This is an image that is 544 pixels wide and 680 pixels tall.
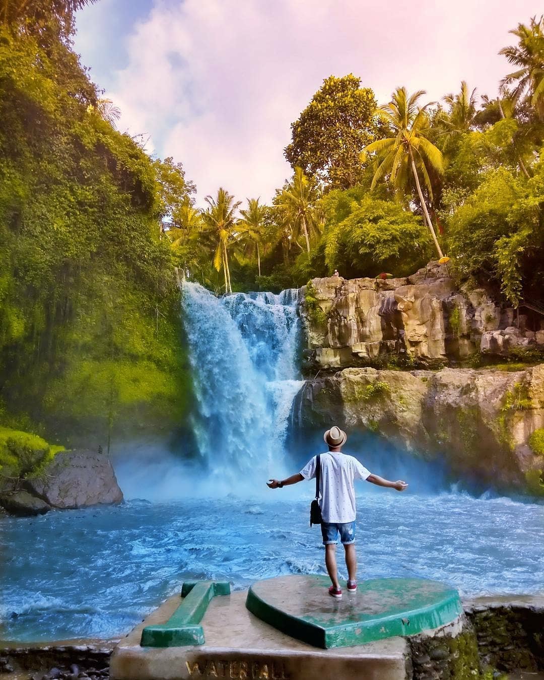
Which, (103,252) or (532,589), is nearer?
(532,589)

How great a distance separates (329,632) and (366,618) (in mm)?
296

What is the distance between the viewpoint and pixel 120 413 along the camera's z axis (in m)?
16.6

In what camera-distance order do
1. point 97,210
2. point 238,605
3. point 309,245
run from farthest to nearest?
point 309,245 → point 97,210 → point 238,605

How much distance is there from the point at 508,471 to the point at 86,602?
10.7 m

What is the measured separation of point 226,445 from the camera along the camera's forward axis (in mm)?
17484

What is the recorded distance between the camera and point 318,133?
34.2 metres

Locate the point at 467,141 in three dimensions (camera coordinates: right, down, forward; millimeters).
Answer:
(9720, -9845, 25266)

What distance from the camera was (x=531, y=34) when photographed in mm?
23875

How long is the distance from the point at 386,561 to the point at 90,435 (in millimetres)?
11701

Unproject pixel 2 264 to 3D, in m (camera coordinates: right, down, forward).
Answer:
(-7.46, -2.10, 14.10)

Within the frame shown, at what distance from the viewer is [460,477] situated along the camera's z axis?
14.1m

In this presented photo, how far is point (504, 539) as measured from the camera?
8.40m

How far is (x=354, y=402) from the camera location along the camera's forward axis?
1584 cm

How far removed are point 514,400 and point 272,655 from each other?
1159cm

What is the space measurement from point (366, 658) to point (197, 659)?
0.93m

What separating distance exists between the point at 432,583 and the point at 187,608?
1.78 metres

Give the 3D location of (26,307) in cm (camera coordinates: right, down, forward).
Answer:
(-719, -97, 1489)

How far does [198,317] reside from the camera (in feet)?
61.0

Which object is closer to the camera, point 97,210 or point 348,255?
point 97,210

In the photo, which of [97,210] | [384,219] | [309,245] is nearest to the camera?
[97,210]

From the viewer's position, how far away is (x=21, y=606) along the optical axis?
578 cm

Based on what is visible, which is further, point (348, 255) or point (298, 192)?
point (298, 192)
